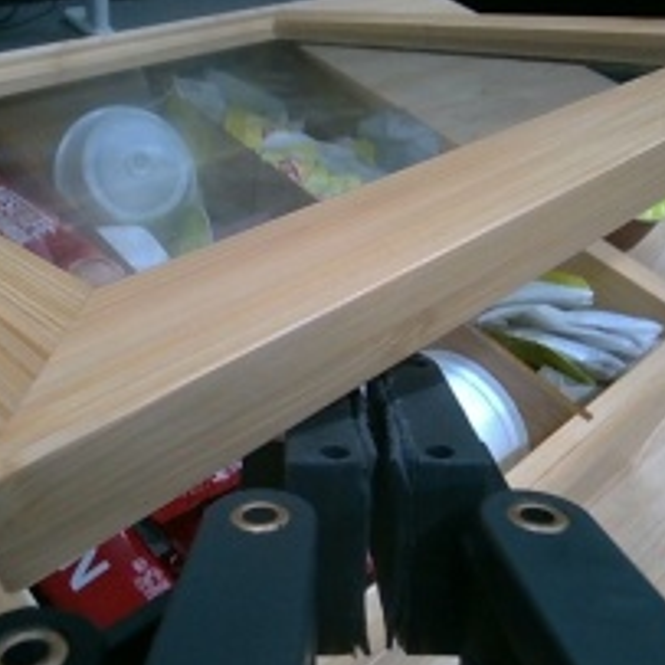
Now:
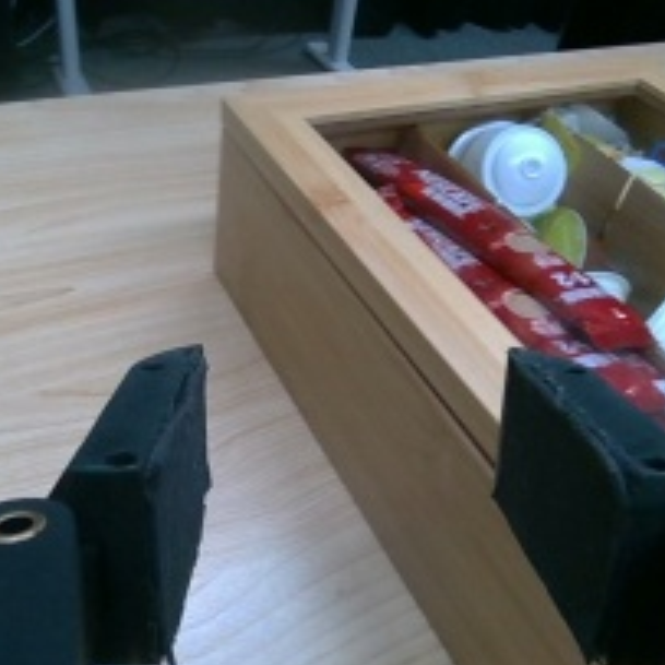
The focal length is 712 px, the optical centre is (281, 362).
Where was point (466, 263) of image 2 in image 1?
hidden
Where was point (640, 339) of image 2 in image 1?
hidden
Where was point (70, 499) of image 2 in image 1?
on the gripper
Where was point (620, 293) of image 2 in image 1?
hidden
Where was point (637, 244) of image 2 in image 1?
hidden
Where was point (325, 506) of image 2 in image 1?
out of view
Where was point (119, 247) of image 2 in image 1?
out of view
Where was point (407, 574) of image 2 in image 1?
out of view
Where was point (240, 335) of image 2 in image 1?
out of view
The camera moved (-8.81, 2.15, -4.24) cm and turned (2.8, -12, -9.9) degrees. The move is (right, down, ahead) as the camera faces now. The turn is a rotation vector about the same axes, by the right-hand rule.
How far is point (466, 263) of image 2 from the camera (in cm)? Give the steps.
Same point in image 1: hidden, so can't triangulate
Depth ≈ 23.8 cm
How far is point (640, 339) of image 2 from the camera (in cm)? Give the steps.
Same point in image 1: hidden, so can't triangulate
Depth ≈ 21.2 cm
